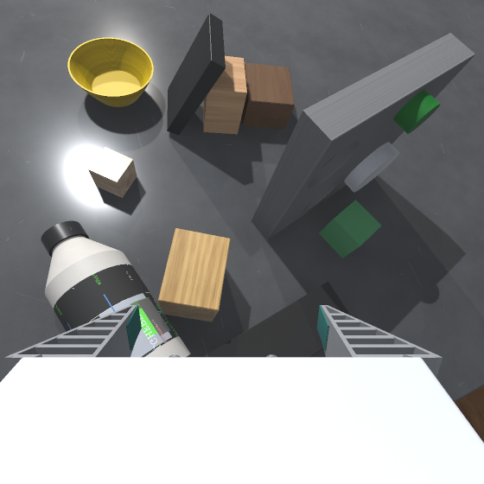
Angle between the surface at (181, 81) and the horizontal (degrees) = 66
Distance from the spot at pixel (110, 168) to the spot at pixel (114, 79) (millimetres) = 133
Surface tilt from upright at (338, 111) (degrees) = 90
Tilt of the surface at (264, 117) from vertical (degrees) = 0
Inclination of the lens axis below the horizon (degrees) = 66
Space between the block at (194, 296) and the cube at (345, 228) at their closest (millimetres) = 105
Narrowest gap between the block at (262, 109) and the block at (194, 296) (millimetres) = 164
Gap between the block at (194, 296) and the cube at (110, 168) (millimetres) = 76
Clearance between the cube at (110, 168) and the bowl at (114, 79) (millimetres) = 57
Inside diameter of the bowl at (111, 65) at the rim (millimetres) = 78
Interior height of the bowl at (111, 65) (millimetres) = 26
